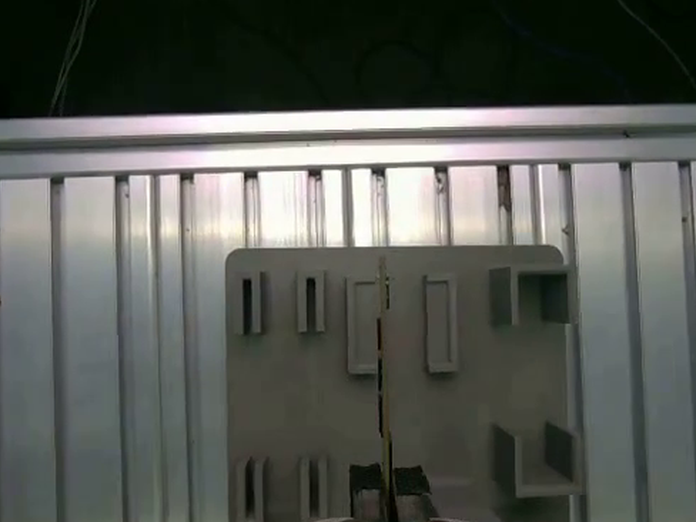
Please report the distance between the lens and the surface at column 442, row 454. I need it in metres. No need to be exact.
0.34 m
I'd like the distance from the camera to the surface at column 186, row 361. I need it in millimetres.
347 mm
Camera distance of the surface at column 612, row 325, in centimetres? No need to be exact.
35 cm
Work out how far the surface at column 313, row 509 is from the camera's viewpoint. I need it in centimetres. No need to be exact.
32 cm
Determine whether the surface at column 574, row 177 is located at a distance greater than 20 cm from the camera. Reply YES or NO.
YES
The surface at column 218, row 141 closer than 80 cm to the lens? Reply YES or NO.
YES
